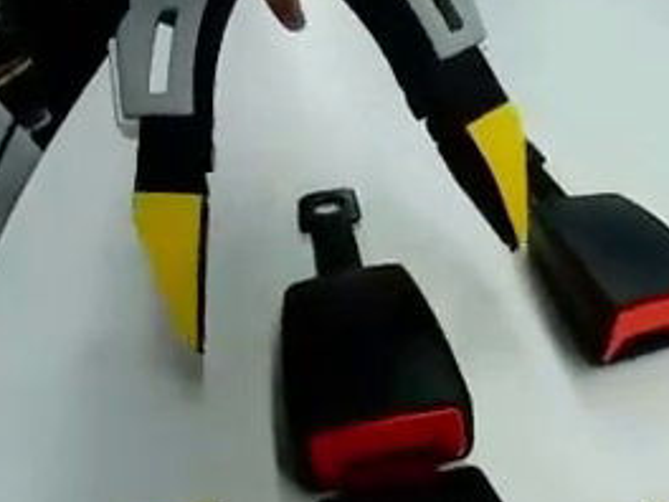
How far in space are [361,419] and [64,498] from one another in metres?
0.114

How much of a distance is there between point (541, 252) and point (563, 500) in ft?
0.323

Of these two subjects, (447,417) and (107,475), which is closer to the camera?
(447,417)

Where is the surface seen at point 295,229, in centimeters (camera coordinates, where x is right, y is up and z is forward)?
(-1.9, 1.0, 25.5)

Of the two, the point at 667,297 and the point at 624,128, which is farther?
the point at 624,128

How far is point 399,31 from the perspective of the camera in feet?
0.530

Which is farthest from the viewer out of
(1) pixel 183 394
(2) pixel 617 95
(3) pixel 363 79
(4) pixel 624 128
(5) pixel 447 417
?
(3) pixel 363 79

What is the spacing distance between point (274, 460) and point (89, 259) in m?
0.162

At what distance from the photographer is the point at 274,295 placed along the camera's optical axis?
220 mm

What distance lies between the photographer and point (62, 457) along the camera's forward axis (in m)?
0.170

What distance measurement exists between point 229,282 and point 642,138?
25.3 centimetres

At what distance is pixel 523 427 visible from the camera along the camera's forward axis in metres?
0.155

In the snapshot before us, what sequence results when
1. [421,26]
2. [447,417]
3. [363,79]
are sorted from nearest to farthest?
[447,417] < [421,26] < [363,79]

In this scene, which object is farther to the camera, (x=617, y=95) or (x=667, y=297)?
(x=617, y=95)

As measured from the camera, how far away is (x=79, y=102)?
1.564 ft

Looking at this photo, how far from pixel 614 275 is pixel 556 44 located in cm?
35.2

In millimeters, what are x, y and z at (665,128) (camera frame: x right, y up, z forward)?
(211, 84, 295)

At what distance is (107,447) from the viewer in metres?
0.172

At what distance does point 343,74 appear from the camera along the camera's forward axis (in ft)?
1.347

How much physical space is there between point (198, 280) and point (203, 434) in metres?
0.054

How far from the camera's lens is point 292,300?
0.585 ft

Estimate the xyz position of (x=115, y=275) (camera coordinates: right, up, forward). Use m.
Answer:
(-0.108, -0.011, 0.249)

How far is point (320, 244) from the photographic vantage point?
0.761ft
